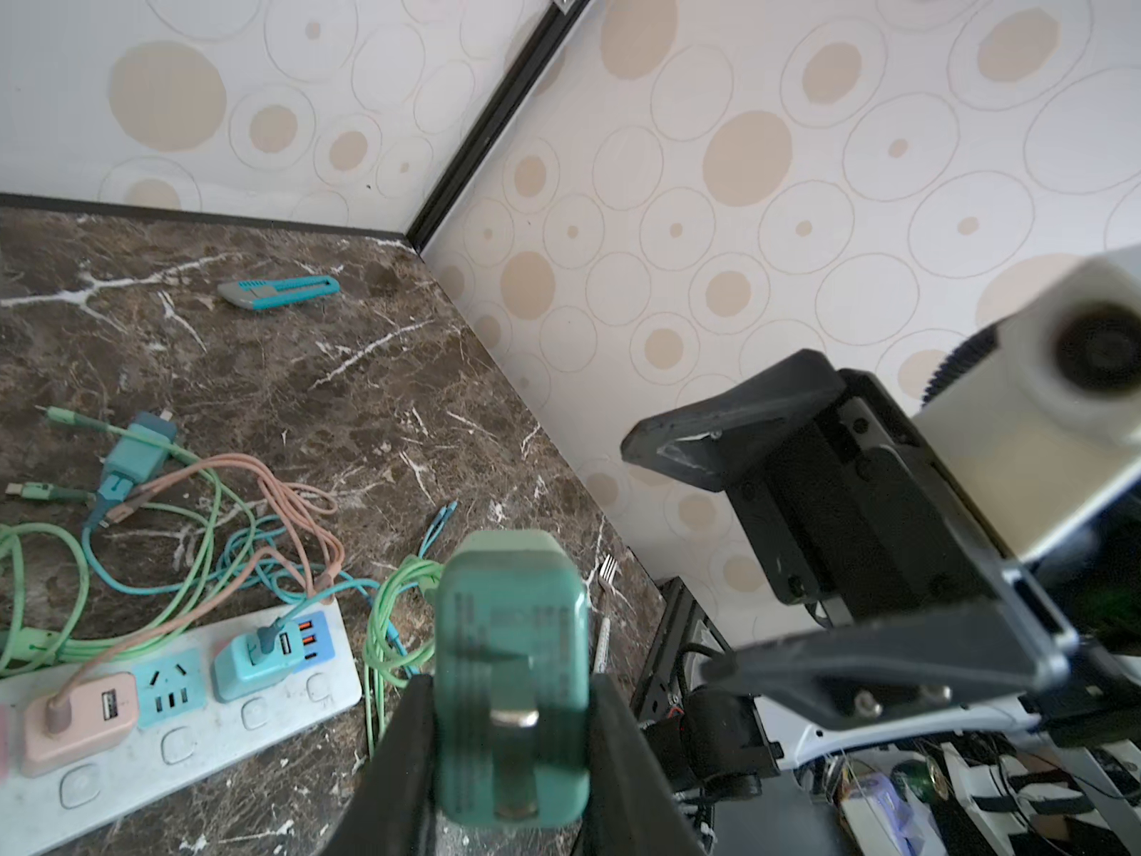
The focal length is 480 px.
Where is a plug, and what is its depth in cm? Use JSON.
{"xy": [511, 651], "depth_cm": 8.0}
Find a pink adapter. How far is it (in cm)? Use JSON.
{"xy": [81, 715], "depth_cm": 22.0}
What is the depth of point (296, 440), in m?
0.466
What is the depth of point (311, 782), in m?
0.328
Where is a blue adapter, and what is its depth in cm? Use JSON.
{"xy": [274, 651], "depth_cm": 28.7}
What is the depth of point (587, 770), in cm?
8.1
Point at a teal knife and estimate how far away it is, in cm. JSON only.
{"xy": [281, 291], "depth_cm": 55.0}
